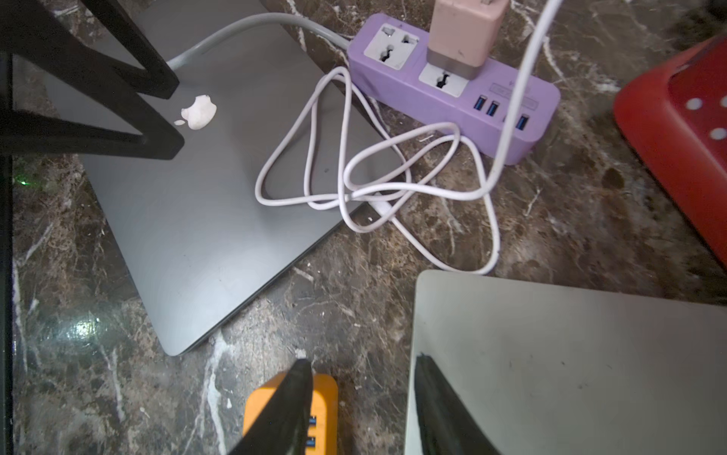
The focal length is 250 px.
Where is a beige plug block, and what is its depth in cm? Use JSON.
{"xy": [465, 21], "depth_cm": 15.4}
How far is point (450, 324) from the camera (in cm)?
16.5
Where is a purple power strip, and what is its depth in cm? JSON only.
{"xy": [395, 87], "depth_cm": 20.1}
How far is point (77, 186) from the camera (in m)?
0.23
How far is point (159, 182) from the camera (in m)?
0.21
